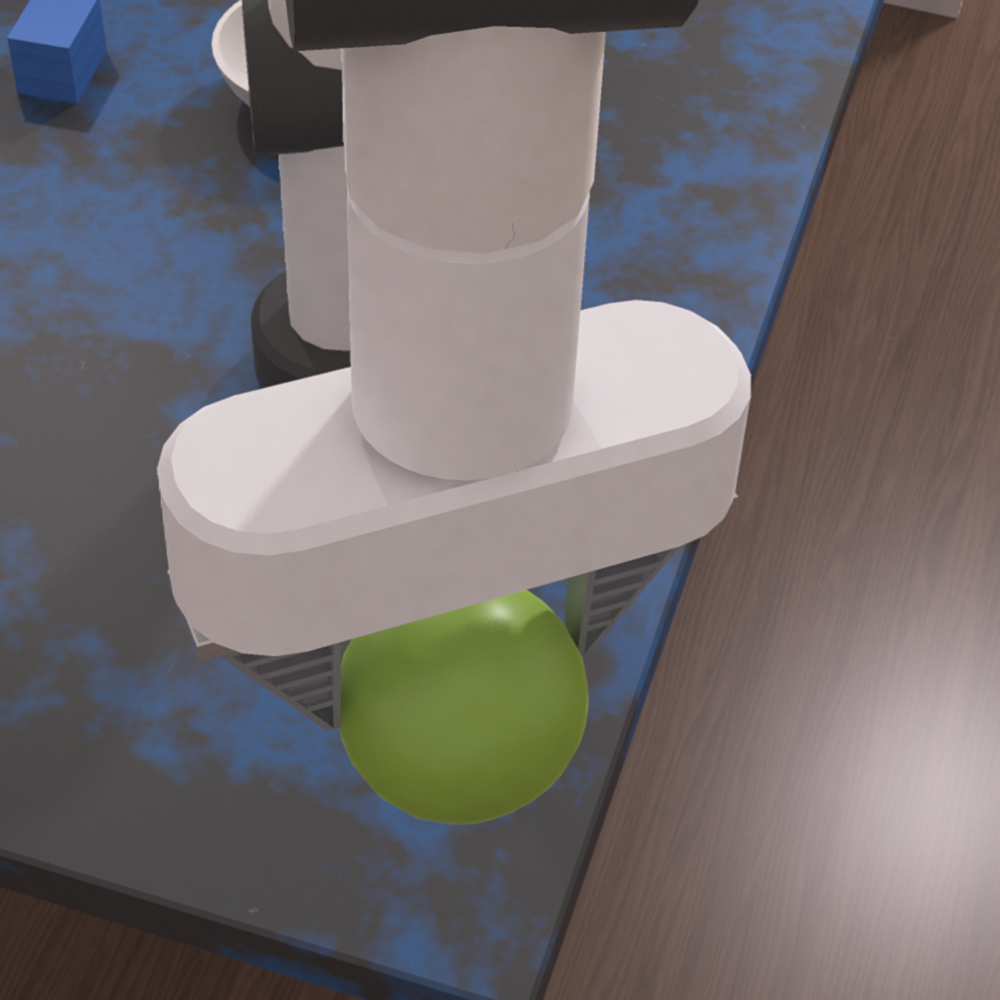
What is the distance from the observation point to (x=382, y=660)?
1.704 feet

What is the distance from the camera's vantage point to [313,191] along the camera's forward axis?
90.4cm

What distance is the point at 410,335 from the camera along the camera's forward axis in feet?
1.412

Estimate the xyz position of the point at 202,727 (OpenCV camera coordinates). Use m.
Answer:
(-0.120, 0.092, 0.883)

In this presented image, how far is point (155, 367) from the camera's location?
1012mm

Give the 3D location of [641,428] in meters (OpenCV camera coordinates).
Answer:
(0.031, -0.016, 0.473)

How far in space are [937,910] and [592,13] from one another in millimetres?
1263

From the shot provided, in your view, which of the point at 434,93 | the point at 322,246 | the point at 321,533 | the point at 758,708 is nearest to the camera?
the point at 434,93

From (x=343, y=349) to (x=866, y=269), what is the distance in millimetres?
1082

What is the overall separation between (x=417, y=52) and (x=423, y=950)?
1.654ft

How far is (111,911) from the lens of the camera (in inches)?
33.43

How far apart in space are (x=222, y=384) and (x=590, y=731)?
0.826 ft

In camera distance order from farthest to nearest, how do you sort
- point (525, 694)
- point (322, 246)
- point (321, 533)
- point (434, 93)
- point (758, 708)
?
point (758, 708)
point (322, 246)
point (525, 694)
point (321, 533)
point (434, 93)

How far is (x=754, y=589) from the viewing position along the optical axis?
1.726 m

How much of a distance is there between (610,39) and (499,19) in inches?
32.67

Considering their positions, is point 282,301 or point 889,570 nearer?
point 282,301

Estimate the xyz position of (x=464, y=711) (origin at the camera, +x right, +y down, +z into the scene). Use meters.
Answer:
(-0.008, 0.050, 0.511)

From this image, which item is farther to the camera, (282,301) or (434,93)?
(282,301)

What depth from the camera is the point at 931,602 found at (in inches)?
67.80

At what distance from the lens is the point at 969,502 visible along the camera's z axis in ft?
5.877

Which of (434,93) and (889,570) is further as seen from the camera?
(889,570)

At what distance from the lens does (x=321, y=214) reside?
91.3 centimetres
